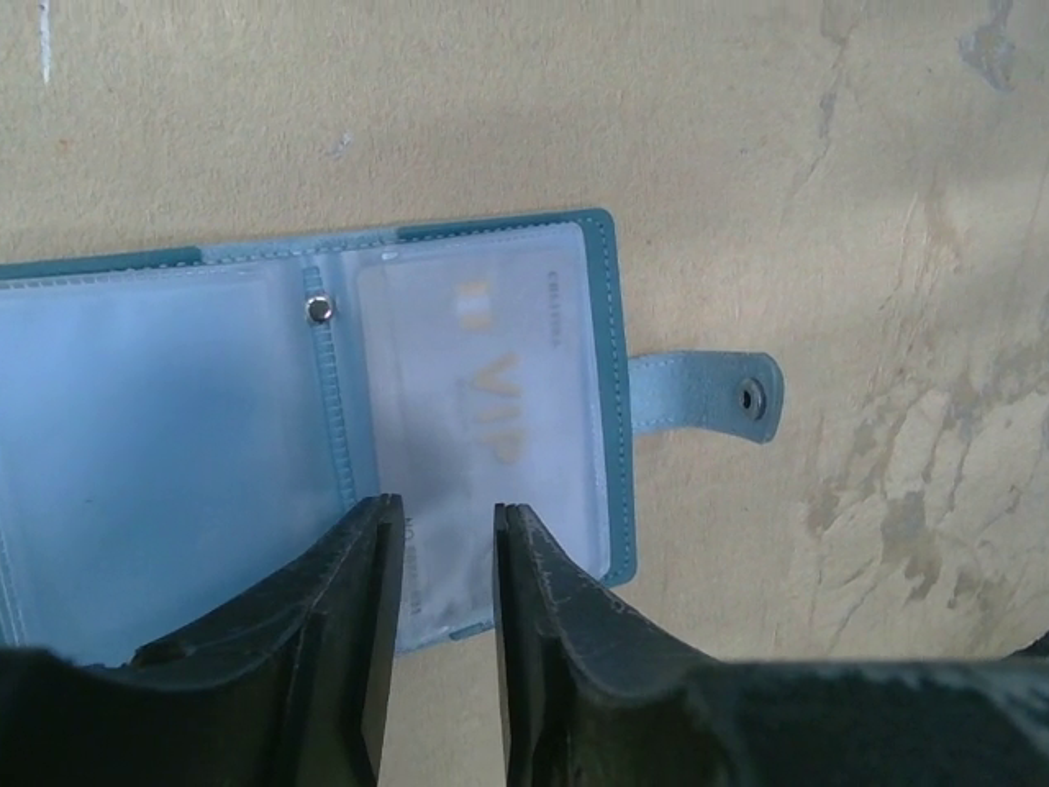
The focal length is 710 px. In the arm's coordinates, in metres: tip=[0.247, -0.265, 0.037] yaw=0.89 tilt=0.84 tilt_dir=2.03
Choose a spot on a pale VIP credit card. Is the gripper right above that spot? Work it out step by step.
Pale VIP credit card: pixel (476, 304)
Spot straight below the gripper: (412, 491)
Offset right in the image ≈ 0.016 m
Offset up in the image ≈ 0.044 m
Image right, in the arm's axes = (cos(yaw), sin(yaw)) = (cos(0.89), sin(0.89)) = (0.629, 0.777)
Image up, in the arm's axes = (-sin(yaw), cos(yaw)) = (-0.777, 0.629)
Move = offset right * image right + offset up * image up = 0.016 * (0.629, 0.777) + 0.044 * (-0.777, 0.629) = (-0.024, 0.040) m
New position = tip + move = (0.247, -0.265) + (-0.024, 0.040) = (0.223, -0.225) m
Distance to move = sqrt((-0.024)^2 + 0.040^2) = 0.047 m
Lined up (within 0.02 m)? 0.047 >= 0.02, so no
